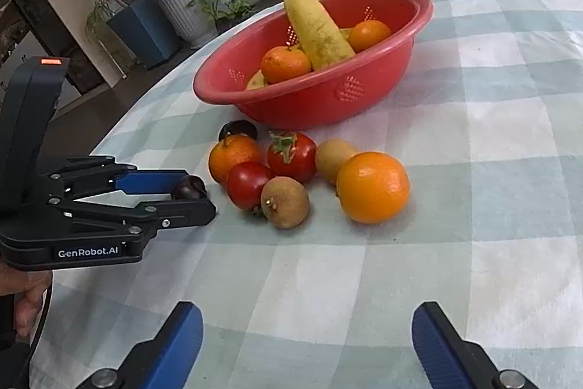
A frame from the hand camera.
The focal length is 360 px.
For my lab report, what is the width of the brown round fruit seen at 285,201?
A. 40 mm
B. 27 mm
B
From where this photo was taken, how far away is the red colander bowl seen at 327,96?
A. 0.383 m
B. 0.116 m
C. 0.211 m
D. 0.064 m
C
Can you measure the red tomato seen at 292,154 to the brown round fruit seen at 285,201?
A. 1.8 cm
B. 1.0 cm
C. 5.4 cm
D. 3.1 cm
D
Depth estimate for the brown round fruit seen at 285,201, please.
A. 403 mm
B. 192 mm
B
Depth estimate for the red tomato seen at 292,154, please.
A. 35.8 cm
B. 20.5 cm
B
